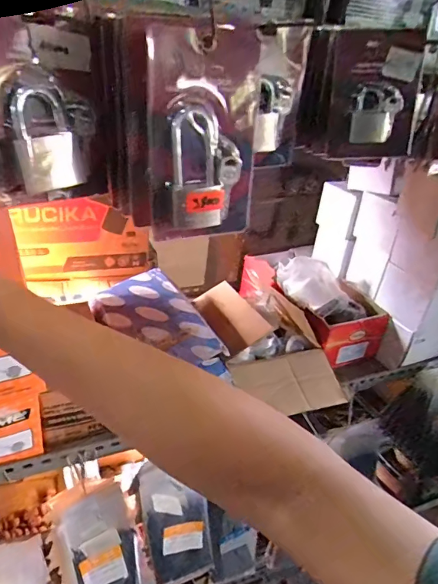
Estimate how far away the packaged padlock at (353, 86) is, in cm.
39.0
